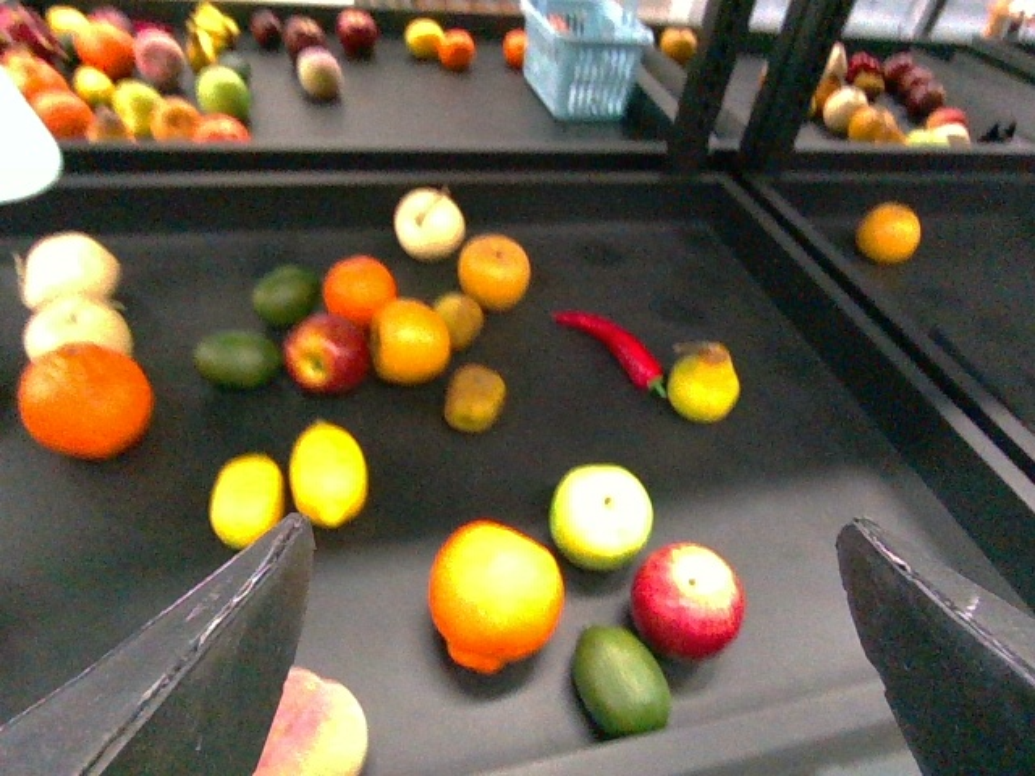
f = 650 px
Identify the lemon and give its position relative to the camera as x, y, z in metres, using the axes x right, y up, z forward.
=> [-0.153, -0.063, 0.522]
